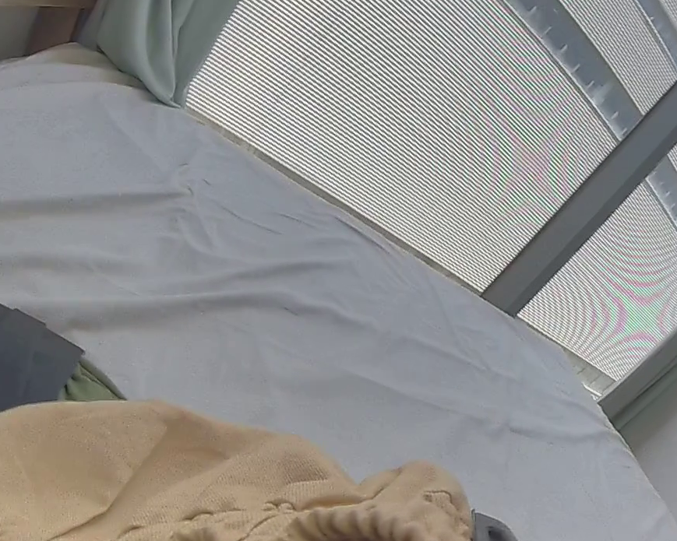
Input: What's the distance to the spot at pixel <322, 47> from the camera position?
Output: The depth is 104.8 cm.
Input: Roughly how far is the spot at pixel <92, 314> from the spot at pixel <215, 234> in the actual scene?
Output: About 28.6 cm apart.
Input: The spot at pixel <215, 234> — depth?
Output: Approximately 65.2 cm.
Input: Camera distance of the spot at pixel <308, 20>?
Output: 100.8 cm or so.
